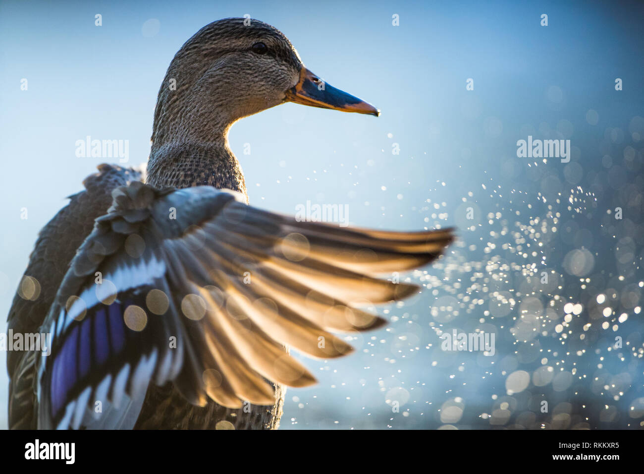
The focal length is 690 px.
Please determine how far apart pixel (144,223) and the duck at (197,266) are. Just about 4.4 cm.
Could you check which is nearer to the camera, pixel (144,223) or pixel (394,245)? Pixel (394,245) is closest.
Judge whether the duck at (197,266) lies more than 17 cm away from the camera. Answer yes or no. yes
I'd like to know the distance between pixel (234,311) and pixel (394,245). That's roughly 8.8 cm.
